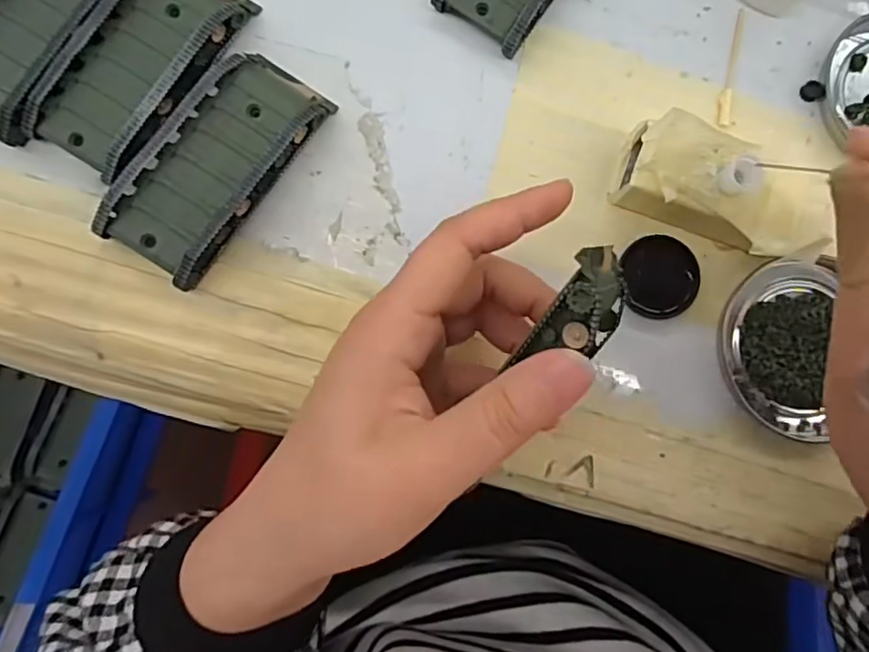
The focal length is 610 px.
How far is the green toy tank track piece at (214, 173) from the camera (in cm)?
25.2
